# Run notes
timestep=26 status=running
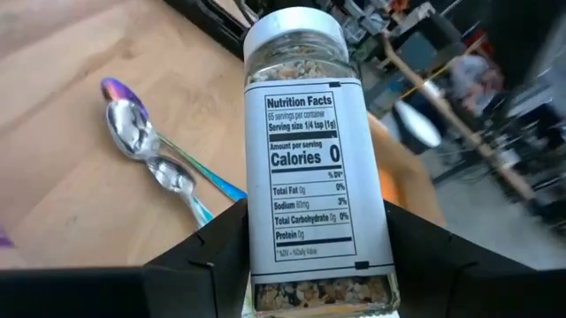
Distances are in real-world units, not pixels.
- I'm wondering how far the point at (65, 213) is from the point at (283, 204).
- About 0.192 m.
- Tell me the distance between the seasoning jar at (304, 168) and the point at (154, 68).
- About 0.314 m.
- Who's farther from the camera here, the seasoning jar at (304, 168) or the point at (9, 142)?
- The point at (9, 142).
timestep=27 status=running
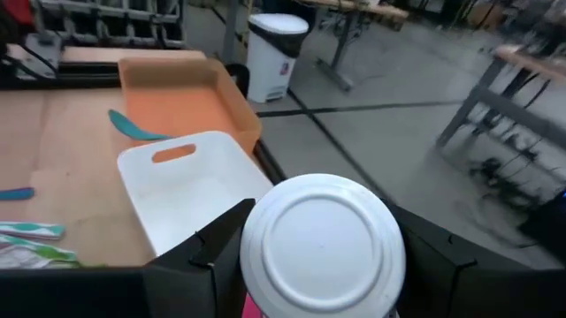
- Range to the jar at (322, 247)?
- About 0.075 m.
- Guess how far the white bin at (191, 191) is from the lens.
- About 0.389 m.
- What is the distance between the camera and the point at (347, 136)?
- About 2.130 m.
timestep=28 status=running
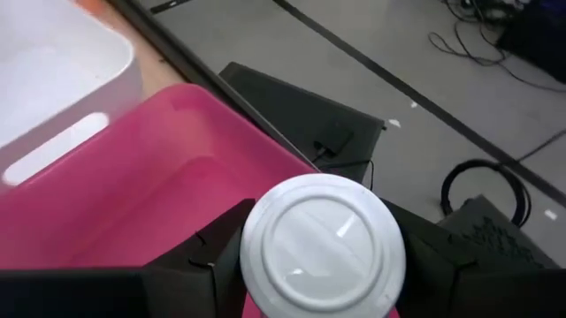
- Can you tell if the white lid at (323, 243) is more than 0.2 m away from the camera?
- No.
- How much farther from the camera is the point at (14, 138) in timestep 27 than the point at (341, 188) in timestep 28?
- 0.325 m.
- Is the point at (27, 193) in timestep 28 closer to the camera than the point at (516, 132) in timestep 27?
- Yes.
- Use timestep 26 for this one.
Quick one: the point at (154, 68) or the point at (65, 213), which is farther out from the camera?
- The point at (154, 68).
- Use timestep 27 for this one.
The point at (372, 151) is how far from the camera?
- About 2.052 m.
